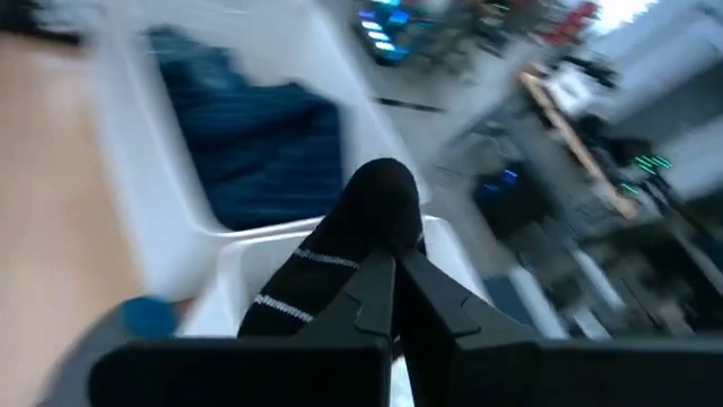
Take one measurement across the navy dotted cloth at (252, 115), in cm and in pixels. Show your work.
True span: about 12.5 cm
Endpoints: (185, 140), (313, 94)
Span in pixels = sqrt((313 - 185)^2 + (140 - 94)^2) = 136 px
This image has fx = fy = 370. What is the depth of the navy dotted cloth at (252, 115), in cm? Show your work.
Depth = focal length * true span / span in pixels = 370 * 12.5 / 136 = 34.0 cm
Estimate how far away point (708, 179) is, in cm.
266.3
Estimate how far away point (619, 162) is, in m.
2.421
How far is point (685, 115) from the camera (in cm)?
274.2
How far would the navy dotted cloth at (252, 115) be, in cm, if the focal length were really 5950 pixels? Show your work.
Depth = focal length * true span / span in pixels = 5950 * 12.5 / 136 = 546.9 cm
